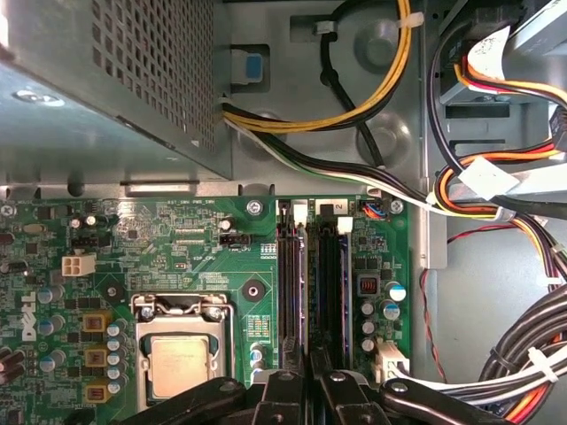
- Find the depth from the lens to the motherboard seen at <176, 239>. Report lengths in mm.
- Around 184 millimetres.
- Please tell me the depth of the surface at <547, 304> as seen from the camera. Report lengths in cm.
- Around 12.8 centimetres.
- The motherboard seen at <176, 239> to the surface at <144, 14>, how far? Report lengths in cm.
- Around 12.0 centimetres.
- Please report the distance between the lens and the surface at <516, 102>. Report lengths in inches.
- Around 7.0 inches.
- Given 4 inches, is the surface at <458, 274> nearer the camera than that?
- No.
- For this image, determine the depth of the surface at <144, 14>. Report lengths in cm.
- Around 8.2 centimetres.
